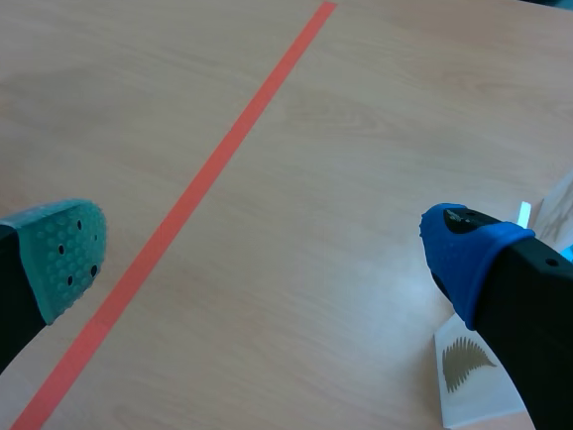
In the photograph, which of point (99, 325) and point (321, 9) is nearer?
point (99, 325)

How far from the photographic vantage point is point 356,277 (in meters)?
0.327

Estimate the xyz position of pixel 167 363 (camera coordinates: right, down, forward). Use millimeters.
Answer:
(-92, 114, 302)

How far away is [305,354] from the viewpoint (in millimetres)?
299

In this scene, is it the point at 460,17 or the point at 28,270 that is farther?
the point at 460,17

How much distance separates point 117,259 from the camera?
1.144ft

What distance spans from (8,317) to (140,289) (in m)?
0.263

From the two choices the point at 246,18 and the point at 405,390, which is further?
the point at 246,18

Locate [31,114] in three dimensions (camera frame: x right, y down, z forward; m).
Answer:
(-0.293, -0.116, 0.448)

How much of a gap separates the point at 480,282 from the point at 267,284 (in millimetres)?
253

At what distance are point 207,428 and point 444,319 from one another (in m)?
0.196

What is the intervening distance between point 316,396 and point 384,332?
0.232ft

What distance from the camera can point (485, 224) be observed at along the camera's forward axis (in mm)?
88

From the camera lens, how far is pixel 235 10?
52.2 cm

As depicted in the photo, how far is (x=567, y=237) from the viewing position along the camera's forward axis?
9.66 inches

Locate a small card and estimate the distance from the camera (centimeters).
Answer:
[472,379], 22.2 centimeters

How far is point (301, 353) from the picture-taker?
300mm

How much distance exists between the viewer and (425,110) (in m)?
0.413
